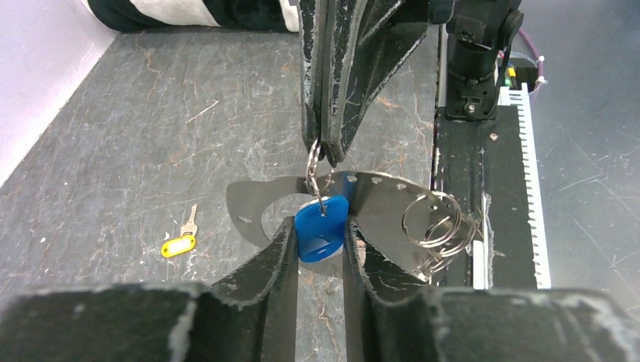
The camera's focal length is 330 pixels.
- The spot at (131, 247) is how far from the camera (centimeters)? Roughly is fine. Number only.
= 45
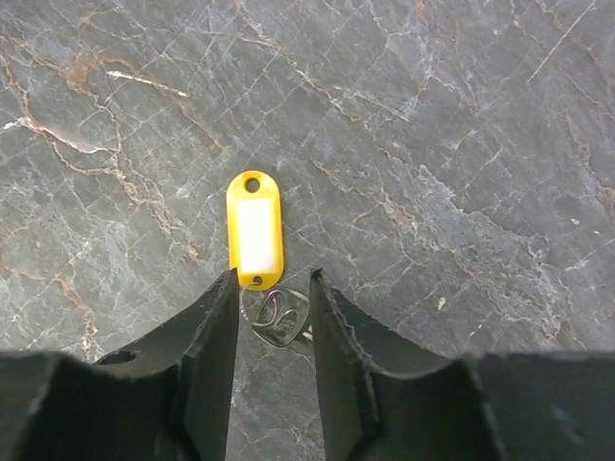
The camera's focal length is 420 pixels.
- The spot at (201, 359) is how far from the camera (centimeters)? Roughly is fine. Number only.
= 8
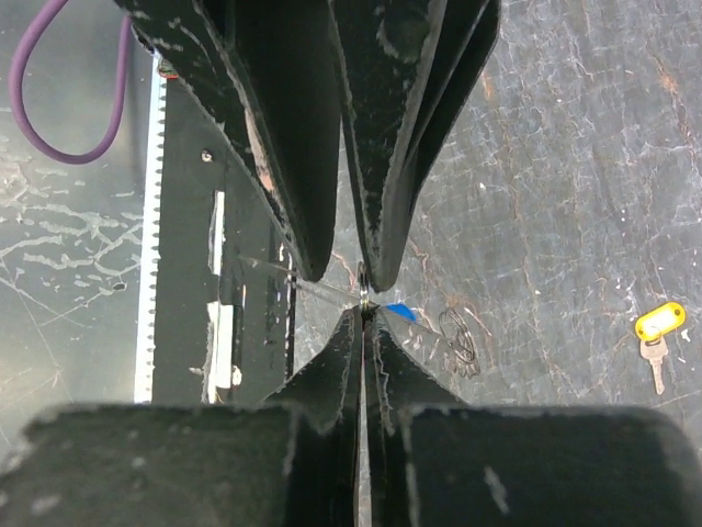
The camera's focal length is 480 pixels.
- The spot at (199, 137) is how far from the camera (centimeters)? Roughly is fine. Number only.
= 41
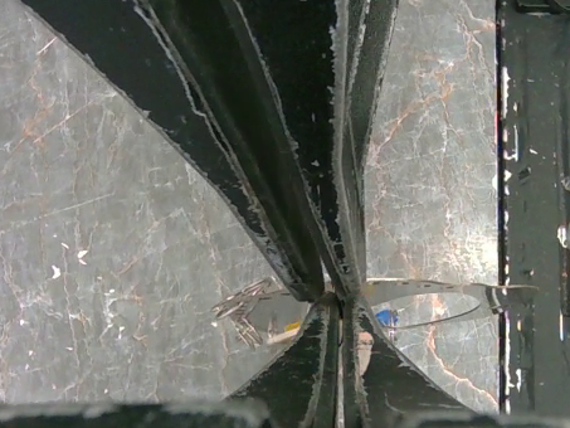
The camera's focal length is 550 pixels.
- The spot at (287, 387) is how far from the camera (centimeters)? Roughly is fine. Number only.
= 8
